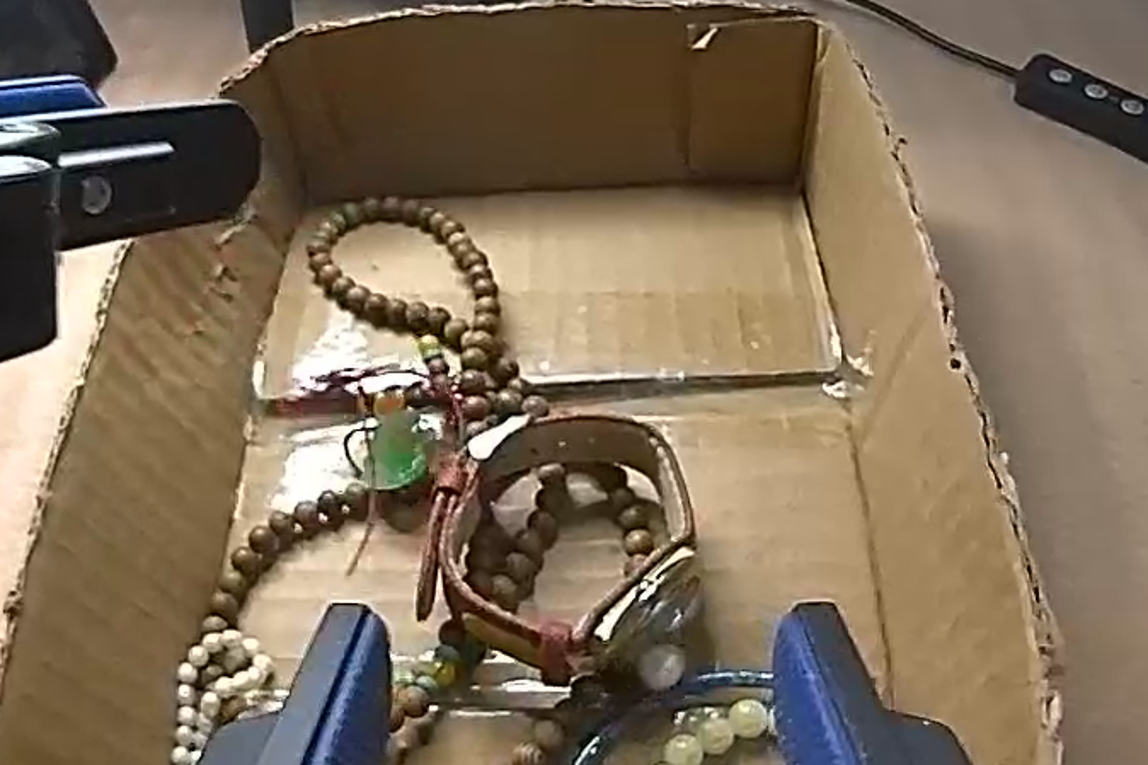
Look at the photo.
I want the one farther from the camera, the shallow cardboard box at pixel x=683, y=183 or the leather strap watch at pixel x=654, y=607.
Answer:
In terms of distance to the camera, between the shallow cardboard box at pixel x=683, y=183 and the leather strap watch at pixel x=654, y=607 the larger belongs to the shallow cardboard box.
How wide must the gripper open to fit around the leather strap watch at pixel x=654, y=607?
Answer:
A grasp on the leather strap watch at pixel x=654, y=607 requires a jaw opening of about 2.2 inches.
